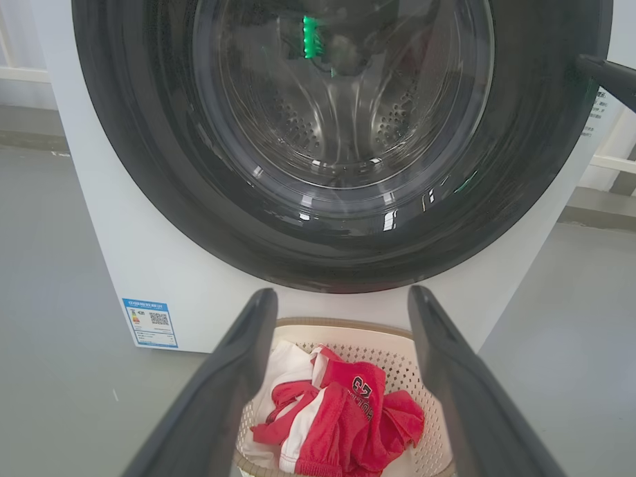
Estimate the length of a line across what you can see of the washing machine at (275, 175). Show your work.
Physical span ≈ 55.6 cm
Edges: (78, 175), (579, 175)
Span in pixels = 579 - 78 = 501 px
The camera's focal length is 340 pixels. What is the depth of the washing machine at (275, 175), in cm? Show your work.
Depth = focal length * physical span / span in pixels = 340 * 55.6 / 501 = 37.7 cm
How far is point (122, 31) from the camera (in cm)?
26.5
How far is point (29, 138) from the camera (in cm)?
98.9
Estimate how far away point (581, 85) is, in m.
0.279
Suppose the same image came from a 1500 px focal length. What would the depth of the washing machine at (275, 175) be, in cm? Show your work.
Depth = focal length * physical span / span in pixels = 1500 * 55.6 / 501 = 166.5 cm
